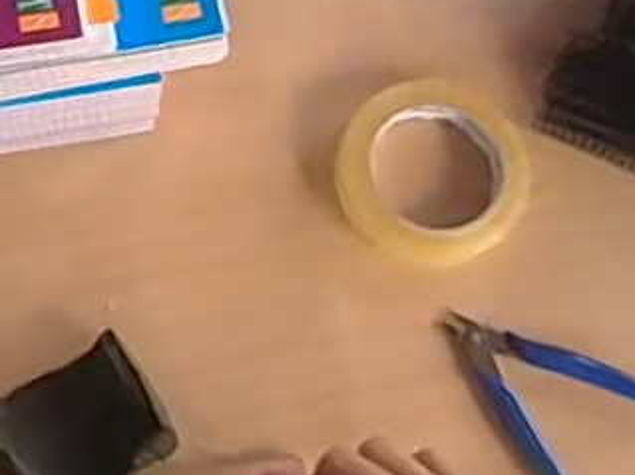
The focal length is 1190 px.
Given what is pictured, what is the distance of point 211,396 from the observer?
66.5 centimetres

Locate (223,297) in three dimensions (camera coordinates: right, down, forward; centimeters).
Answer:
(-5.3, 3.4, 67.9)

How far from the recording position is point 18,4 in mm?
570

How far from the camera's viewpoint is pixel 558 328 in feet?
2.314

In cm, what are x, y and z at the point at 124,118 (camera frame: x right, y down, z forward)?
(-11.1, -6.9, 67.8)

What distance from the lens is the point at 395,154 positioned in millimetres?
706

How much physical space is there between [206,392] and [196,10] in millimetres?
213

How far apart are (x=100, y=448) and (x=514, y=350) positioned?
0.241m

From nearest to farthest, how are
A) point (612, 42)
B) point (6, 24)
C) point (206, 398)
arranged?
1. point (6, 24)
2. point (206, 398)
3. point (612, 42)

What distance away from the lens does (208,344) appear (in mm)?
671

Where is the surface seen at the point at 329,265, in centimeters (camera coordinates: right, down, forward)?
(0.6, 1.6, 68.9)

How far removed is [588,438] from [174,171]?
0.277 metres

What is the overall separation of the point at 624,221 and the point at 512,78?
11.5 centimetres

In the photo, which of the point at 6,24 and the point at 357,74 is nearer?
the point at 6,24

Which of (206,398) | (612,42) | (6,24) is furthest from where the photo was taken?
(612,42)

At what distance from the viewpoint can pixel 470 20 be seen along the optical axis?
77.4 cm

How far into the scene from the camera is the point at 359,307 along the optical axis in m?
0.685

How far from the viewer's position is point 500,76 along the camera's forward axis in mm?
763

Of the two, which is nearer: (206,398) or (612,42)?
(206,398)

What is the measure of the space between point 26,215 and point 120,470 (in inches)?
6.44

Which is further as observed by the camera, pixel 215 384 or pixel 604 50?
pixel 604 50

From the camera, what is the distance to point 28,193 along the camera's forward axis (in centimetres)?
68.3

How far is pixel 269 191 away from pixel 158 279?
0.086 metres
